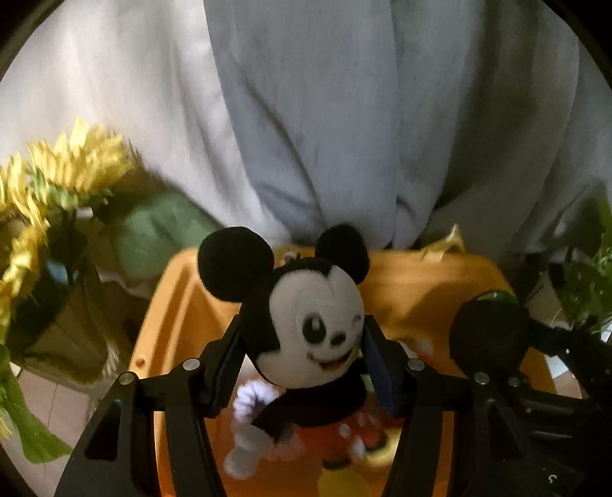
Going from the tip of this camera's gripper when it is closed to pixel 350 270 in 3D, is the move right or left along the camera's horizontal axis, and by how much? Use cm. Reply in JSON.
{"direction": "right", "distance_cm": 2.6}

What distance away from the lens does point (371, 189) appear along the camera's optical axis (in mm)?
177

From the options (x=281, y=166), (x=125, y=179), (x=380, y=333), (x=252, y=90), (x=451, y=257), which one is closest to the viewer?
(x=380, y=333)

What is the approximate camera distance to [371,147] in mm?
146

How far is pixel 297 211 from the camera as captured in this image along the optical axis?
0.282 m

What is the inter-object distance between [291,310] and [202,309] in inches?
4.53

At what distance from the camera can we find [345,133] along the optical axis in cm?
14.1

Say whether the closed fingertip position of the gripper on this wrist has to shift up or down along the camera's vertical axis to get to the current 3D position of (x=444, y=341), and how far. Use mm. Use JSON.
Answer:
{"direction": "down", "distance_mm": 65}

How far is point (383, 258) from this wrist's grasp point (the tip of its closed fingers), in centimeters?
8.7

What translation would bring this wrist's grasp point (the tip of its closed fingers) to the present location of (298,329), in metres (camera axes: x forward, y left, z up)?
(-0.042, 0.002, 0.008)

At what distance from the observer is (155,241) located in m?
0.149

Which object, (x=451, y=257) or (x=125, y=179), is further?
(x=451, y=257)

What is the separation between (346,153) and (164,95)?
15.4 cm

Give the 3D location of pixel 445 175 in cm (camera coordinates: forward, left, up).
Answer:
(17.9, -13.2, 7.8)

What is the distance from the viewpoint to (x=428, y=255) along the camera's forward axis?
7.00 inches

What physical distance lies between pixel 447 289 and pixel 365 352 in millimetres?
145

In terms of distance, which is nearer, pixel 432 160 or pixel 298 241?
pixel 432 160

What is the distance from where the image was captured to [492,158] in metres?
0.133

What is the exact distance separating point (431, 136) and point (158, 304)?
23.3cm

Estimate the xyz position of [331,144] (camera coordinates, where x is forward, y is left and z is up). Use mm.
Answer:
(150, -20, 81)

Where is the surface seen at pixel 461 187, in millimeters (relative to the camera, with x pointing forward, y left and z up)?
(174, -146, 67)

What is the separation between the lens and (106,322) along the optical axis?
0.141 m

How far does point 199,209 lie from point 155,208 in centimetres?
4.2

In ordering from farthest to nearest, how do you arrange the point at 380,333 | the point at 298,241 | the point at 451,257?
the point at 298,241
the point at 451,257
the point at 380,333

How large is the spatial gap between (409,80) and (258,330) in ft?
0.590

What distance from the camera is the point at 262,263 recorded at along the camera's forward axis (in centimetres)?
10.8
